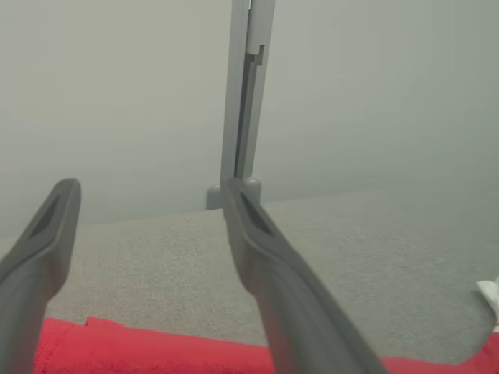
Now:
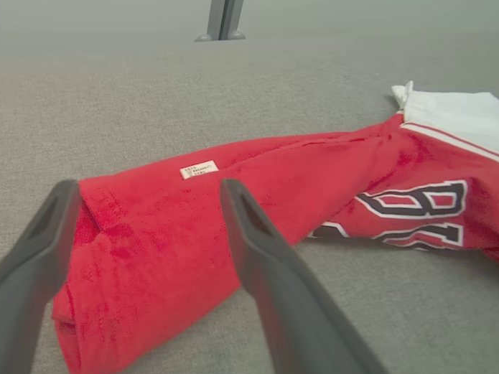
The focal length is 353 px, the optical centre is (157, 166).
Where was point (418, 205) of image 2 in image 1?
out of view
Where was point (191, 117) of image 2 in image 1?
hidden
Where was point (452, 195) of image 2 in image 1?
out of view
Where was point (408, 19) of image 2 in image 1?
[430, 153]
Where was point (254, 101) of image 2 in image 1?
hidden
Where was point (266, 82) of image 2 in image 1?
hidden
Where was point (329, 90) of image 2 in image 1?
[389, 293]
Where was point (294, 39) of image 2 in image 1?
[325, 210]
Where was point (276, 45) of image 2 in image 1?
[306, 221]
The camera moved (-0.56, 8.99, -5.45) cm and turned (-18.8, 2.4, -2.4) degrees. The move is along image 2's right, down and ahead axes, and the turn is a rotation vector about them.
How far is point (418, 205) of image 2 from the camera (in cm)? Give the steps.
Match in image 1: out of view, so can't triangulate
Depth: about 20.4 cm
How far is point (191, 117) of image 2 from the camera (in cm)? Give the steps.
Match in image 1: hidden, so can't triangulate
Depth: about 31.1 cm
